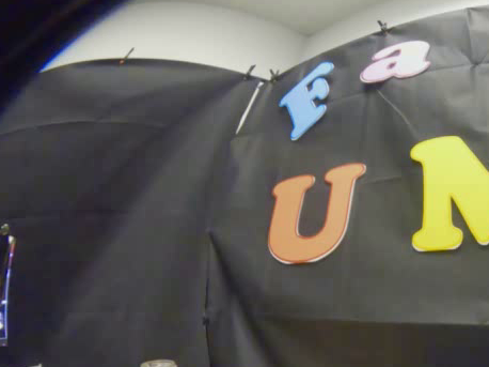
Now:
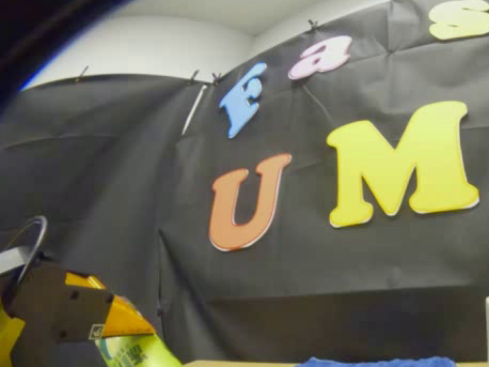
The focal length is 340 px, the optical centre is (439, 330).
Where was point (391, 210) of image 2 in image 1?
[483, 238]
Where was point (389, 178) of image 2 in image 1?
[482, 203]
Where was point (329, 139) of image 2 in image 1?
[413, 153]
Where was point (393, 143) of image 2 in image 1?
[487, 166]
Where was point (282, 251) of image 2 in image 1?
[354, 271]
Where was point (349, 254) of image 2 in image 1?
[433, 281]
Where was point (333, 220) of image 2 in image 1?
[417, 243]
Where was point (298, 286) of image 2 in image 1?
[373, 310]
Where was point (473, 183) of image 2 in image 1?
out of view
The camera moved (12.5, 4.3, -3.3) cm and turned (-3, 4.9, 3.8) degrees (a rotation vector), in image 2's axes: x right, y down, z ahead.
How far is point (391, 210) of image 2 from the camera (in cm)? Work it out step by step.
Same point in image 1: (483, 238)
Lens distortion: too large to triangulate
Depth ≈ 69.4 cm
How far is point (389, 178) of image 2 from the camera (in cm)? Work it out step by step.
Same point in image 1: (482, 203)
Lens distortion: too large to triangulate
Depth ≈ 68.3 cm
